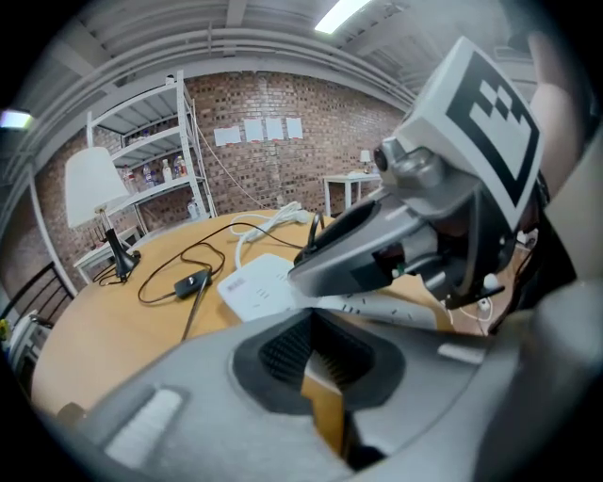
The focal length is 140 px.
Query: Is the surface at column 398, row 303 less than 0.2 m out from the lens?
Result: yes
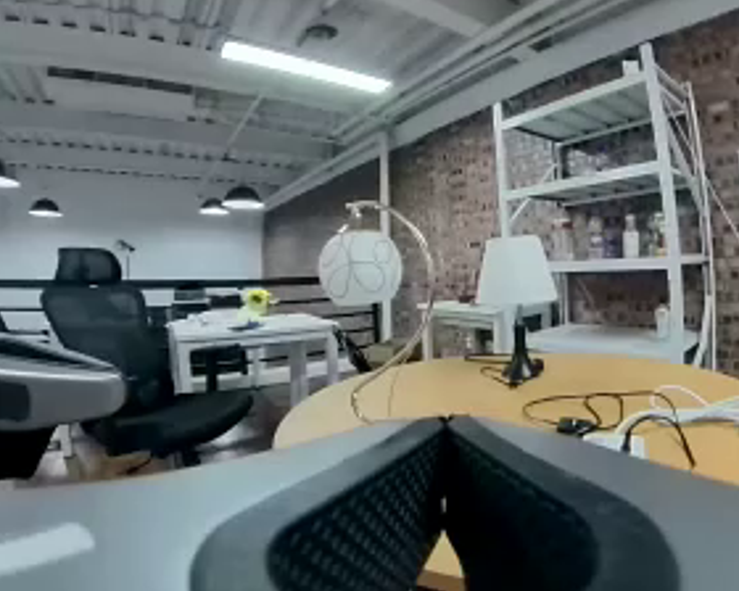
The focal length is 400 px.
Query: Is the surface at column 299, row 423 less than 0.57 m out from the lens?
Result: no
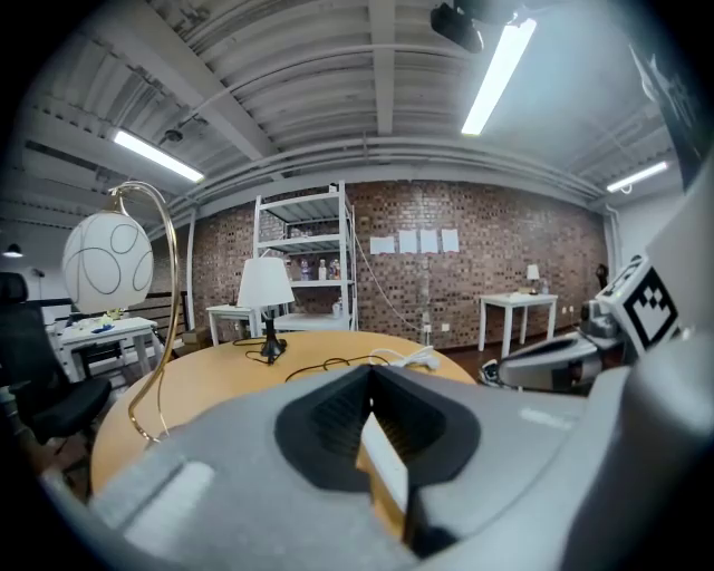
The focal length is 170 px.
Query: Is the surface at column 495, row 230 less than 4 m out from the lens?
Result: yes
